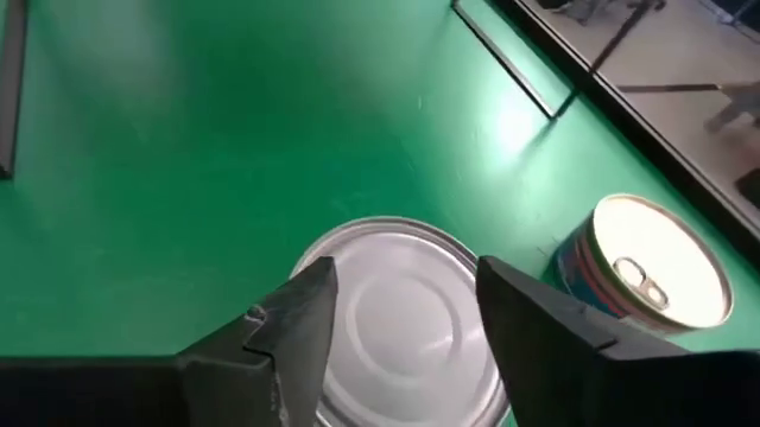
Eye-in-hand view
**I need to line up with the plain silver-lidded tin @ x=398, y=319. How far sideways, in centimeters? Just the number. Positive means left.**
0.2

**How far in front of the end effector tip, along its axis, is the plain silver-lidded tin @ x=398, y=319, in centimeters? Just the number.**
2.3

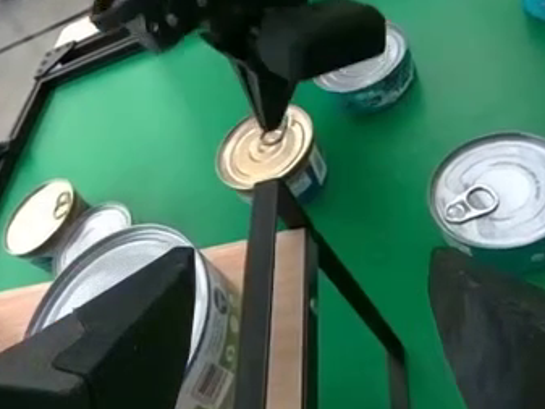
**I need to line up with the tin @ x=88, y=278. How far sideways, in centimeters? Just the number. Positive means left.**
8.2

**How far in front of the end effector tip, along its axis, is the tin @ x=88, y=278, in centimeters? Just the number.**
8.6

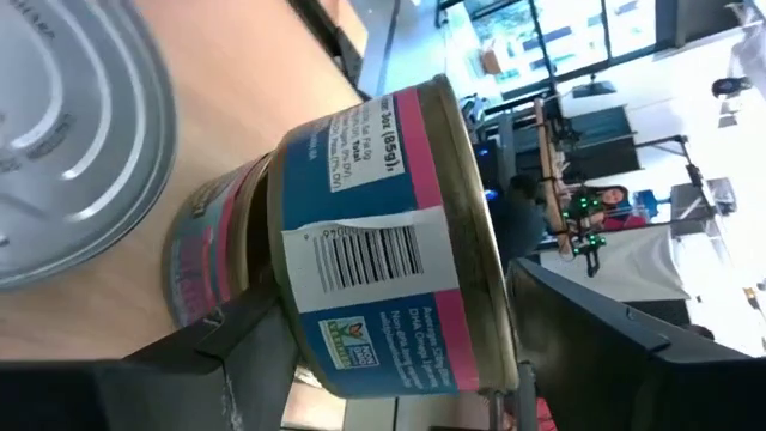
**I need to line up with the pink-and-blue tin @ x=383, y=259. How far sideways, in centimeters? Just the number. Positive means left.**
1.0

